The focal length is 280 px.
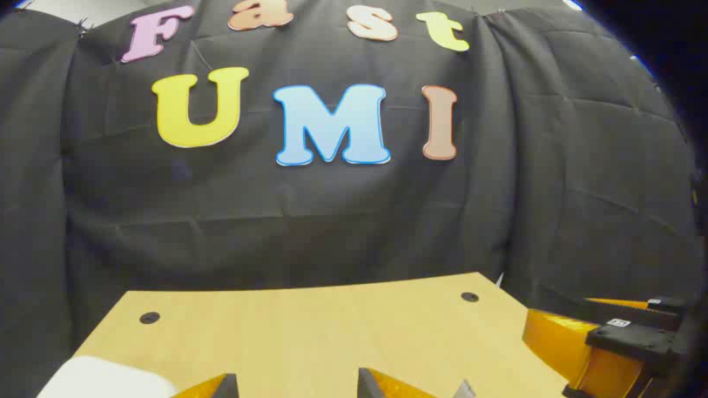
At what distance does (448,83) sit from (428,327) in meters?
0.93

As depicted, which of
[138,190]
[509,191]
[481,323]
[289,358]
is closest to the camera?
[289,358]

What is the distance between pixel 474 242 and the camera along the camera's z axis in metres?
1.07

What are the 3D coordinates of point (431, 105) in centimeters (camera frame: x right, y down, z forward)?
(29.4, -39.2, 95.0)

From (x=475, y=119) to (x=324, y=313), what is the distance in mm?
933

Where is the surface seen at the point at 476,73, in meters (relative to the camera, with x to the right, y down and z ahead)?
(0.496, -0.565, 0.905)

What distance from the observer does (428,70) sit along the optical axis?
0.92 metres

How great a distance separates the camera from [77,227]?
762mm

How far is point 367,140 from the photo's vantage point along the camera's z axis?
970mm

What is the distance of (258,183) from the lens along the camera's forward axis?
3.094 ft

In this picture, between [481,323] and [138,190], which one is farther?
[138,190]

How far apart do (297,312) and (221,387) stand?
605 millimetres

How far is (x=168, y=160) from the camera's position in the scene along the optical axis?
85.8 centimetres

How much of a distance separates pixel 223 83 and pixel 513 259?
1321 mm

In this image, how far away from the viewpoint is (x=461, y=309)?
0.65 metres

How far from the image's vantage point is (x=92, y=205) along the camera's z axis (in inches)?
31.45

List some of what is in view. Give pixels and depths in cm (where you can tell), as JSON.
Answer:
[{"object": "pale tube", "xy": [461, 393]}, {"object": "wooden table", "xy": [306, 330], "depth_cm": 57.5}, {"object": "black cloth wall", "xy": [297, 217], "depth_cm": 97.3}]

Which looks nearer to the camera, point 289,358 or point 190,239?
point 289,358
